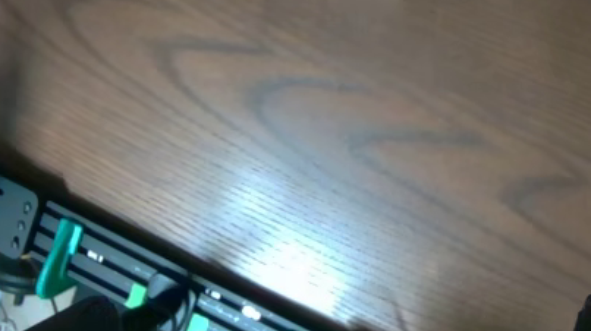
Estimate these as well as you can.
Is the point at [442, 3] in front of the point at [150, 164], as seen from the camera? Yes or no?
yes
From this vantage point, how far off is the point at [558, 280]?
Around 37.6 cm.
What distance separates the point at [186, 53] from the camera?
Looks like 43.8 cm.
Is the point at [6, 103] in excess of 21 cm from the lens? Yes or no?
yes
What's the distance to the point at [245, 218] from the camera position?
That's 44.0 cm.
